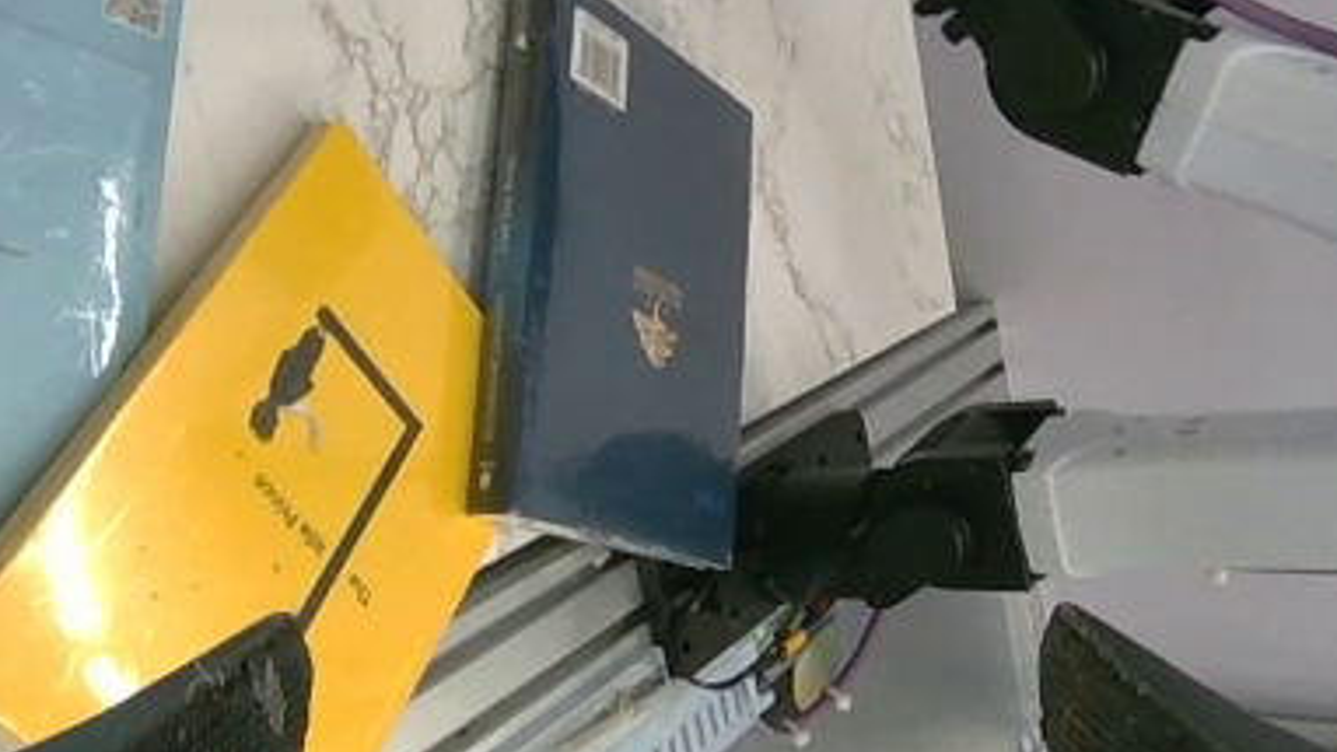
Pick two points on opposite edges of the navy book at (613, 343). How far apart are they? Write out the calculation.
Actual span ~ 21.8 cm
Edges: (601, 541), (635, 21)
Span in pixels = sqrt((635 - 601)**2 + (541 - 21)**2) = 521 px
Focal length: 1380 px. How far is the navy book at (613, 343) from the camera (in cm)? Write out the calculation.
Distance from the camera = focal length * actual span / span in pixels = 1380 * 21.8 / 521 = 57.7 cm
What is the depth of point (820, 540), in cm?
61.8
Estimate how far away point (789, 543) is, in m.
0.627
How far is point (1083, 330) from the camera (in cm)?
88.6
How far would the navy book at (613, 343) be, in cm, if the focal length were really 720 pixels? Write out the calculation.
Distance from the camera = focal length * actual span / span in pixels = 720 * 21.8 / 521 = 30.1 cm
